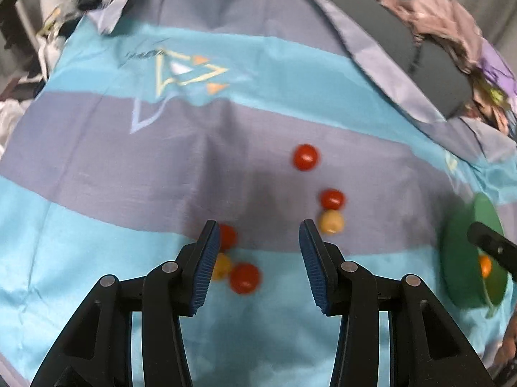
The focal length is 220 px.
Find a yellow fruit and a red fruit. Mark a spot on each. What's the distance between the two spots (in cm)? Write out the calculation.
Yellow fruit: pixel (331, 222), depth ≈ 21.1 cm
Red fruit: pixel (226, 237), depth ≈ 18.5 cm
Offset across the image ≈ 10.1 cm
Depth offset = 21.1 - 18.5 = 2.6 cm
Distance = √(offset across the image² + depth offset²) = √(10.1² + 2.6²) = 10.4 cm
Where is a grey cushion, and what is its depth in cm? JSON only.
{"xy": [432, 66], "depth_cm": 40.8}
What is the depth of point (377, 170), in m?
0.276
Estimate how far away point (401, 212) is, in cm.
24.4
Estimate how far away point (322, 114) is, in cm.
28.1
